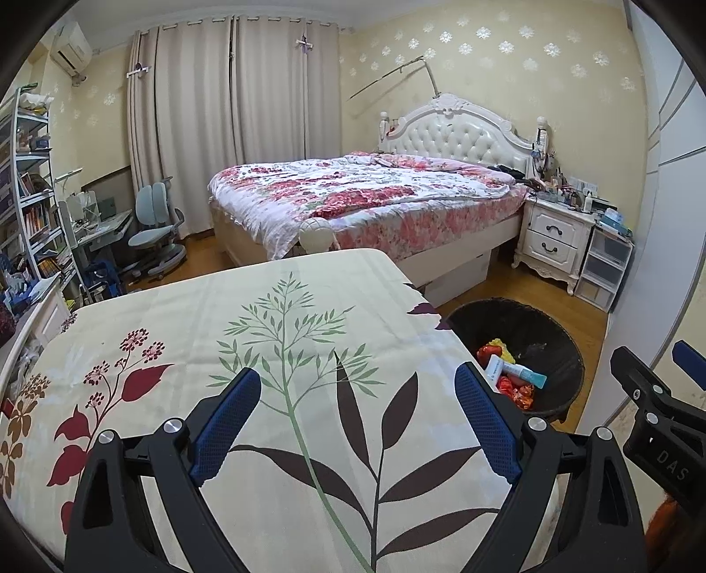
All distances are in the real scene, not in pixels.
| spatial distance the spot at column 504, row 247 to the spot at column 345, row 528 | 220.3 cm |
| the spot at column 504, row 247 z distance from camera | 190.3 cm |
| distance camera to the spot at column 289, row 280 | 43.8 cm |
| nearer item, the spot at column 570, row 339 vs the spot at column 345, row 528 | the spot at column 345, row 528 |
| Euclidean the spot at column 476, row 393–the spot at column 208, row 116 | 309.9 cm |
| the spot at column 208, row 116 camera range | 201.5 cm |
| estimated depth of the spot at column 424, row 101 | 221.7 cm |
| the spot at column 476, row 393 depth from viewpoint | 9.2 cm |
